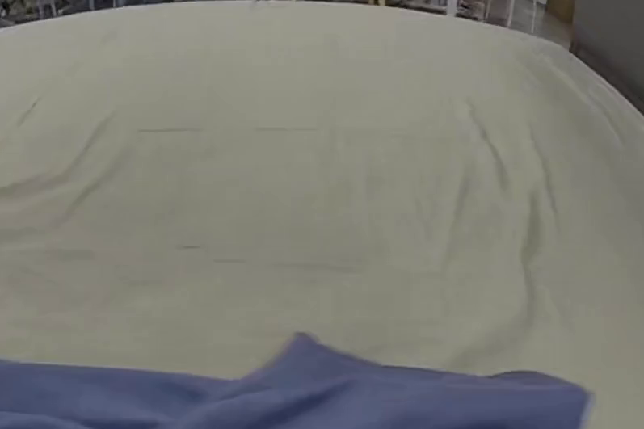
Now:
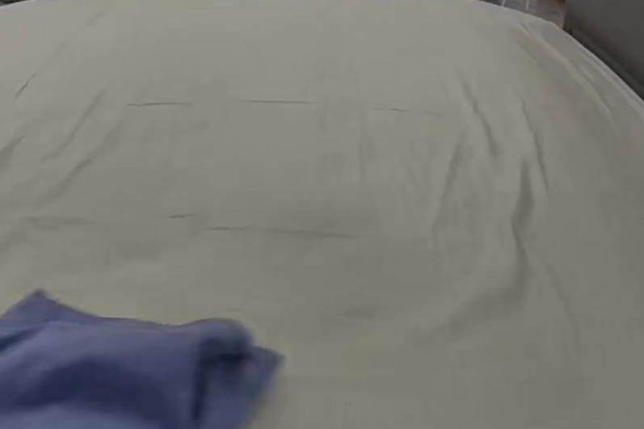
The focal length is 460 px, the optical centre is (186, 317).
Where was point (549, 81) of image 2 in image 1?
[556, 105]
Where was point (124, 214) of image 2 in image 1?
[129, 245]
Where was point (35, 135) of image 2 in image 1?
[41, 160]
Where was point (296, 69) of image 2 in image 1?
[304, 95]
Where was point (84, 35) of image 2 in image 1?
[92, 59]
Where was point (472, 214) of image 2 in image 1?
[481, 245]
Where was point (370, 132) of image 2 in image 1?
[378, 161]
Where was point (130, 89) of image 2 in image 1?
[137, 115]
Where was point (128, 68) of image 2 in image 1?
[136, 93]
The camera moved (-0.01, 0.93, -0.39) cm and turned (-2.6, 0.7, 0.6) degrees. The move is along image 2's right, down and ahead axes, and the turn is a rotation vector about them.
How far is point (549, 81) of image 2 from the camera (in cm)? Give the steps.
In image 1: (556, 105)
Lens distortion: too large to triangulate
Depth by eye: about 50.8 cm
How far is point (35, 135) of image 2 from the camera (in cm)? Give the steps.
In image 1: (41, 160)
Lens distortion: too large to triangulate
Depth by eye: about 49.7 cm
